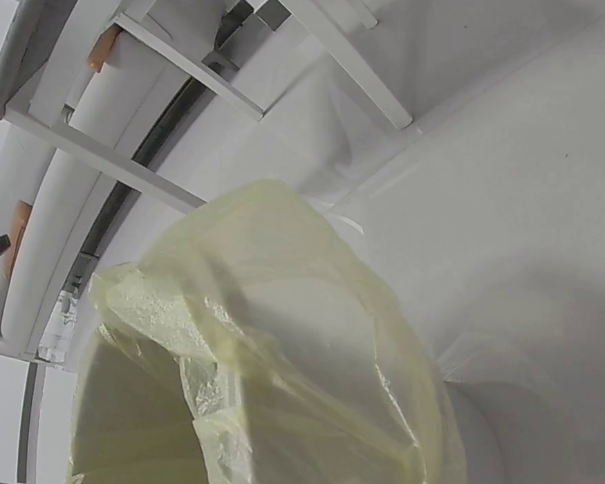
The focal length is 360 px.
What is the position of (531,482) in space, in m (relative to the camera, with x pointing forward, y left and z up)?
(0.186, -0.160, -0.174)

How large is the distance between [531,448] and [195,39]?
4.664 feet

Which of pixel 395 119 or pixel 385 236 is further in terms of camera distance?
pixel 395 119

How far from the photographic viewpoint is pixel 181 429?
21.5cm

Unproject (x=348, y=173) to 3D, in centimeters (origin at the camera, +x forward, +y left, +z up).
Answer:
(51.8, -6.3, 9.9)

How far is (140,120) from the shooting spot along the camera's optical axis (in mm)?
1373

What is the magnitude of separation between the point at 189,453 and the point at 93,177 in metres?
1.584

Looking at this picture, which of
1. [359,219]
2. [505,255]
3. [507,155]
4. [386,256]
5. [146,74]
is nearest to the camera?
[505,255]

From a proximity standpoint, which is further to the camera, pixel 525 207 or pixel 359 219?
pixel 359 219

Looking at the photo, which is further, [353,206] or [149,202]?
[149,202]

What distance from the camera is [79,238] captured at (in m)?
1.737

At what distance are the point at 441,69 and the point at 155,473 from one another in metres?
0.560

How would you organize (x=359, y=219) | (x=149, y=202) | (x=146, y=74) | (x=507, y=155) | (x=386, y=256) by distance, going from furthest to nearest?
(x=149, y=202) → (x=146, y=74) → (x=359, y=219) → (x=386, y=256) → (x=507, y=155)

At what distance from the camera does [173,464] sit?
208 mm

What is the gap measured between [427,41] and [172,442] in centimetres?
62.1

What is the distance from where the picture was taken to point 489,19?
0.453 m

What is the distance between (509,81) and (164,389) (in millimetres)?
463

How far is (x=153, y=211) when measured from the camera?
1304 mm

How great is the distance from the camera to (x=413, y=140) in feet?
1.470

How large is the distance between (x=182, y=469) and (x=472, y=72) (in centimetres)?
52.4

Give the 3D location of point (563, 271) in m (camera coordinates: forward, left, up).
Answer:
(0.239, -0.208, -0.017)

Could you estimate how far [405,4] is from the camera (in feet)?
2.163

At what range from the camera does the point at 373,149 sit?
0.501 metres
